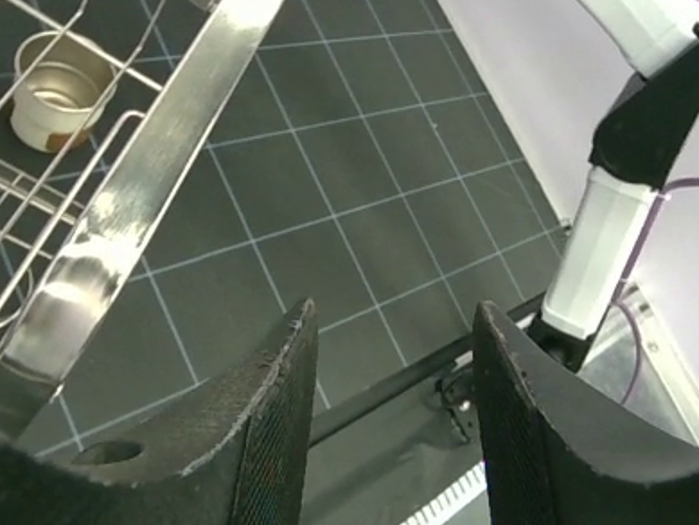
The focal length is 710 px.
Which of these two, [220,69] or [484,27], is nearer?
[220,69]

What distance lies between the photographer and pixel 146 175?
0.708 ft

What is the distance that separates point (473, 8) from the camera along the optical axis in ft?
3.437

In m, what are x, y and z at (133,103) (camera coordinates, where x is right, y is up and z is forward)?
(-0.212, 0.158, 0.707)

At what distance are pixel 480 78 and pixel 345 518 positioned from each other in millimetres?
637

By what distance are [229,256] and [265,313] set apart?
0.066m

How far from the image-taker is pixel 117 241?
206 millimetres

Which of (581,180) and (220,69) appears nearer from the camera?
(220,69)

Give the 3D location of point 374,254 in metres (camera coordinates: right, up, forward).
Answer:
(0.029, 0.010, 0.788)

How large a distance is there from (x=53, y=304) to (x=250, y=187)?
54.6 centimetres

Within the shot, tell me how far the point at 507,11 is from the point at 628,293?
1.478 ft

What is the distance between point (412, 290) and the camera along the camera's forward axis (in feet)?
2.612

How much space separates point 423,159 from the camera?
881mm

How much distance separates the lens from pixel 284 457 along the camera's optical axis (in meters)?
0.106

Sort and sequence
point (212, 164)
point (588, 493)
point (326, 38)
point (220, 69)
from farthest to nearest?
1. point (326, 38)
2. point (212, 164)
3. point (220, 69)
4. point (588, 493)

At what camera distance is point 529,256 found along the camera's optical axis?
2.999 feet

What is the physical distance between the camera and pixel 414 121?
89.9 centimetres

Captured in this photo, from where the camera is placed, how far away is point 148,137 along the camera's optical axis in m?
0.220

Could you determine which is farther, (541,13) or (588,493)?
(541,13)

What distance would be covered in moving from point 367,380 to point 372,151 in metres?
0.278

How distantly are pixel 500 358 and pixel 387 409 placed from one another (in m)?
0.632

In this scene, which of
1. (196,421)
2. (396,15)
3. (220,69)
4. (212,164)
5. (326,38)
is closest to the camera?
(196,421)

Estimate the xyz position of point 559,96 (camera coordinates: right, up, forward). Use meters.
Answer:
(0.305, 0.242, 0.991)
